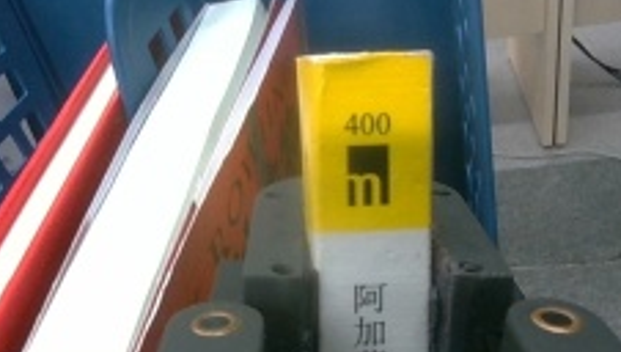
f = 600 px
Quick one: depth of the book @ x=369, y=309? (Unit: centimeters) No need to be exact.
About 8 centimeters.

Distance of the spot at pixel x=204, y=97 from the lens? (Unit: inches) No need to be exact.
About 6 inches from the camera.

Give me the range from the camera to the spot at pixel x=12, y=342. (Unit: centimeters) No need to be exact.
9 centimeters, roughly.

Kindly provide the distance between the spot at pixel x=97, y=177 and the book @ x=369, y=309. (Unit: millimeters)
Roughly 73 millimeters in a straight line.

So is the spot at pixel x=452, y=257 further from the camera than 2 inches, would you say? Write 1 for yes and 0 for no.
1

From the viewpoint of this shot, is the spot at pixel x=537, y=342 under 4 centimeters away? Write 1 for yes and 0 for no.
0

